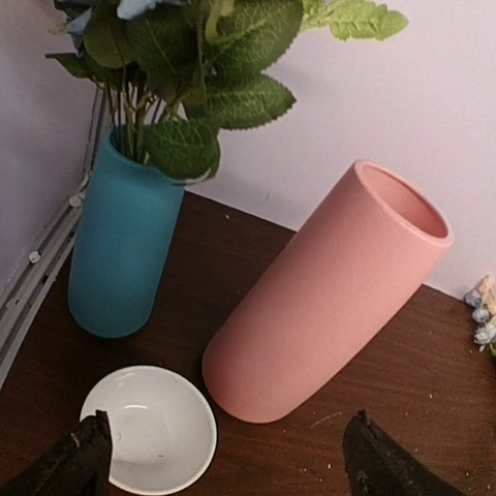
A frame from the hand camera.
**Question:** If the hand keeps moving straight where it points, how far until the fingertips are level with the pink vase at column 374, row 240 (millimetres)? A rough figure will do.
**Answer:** 116

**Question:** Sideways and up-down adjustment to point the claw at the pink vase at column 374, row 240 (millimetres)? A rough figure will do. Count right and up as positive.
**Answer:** (85, 16)

